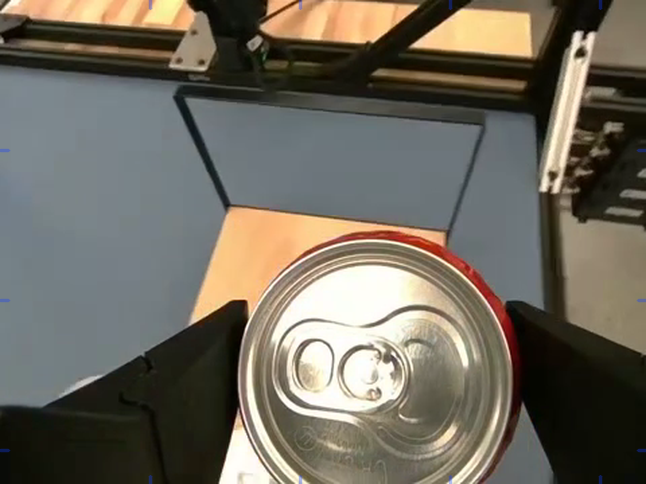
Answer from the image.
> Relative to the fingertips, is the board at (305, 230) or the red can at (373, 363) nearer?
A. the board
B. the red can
B.
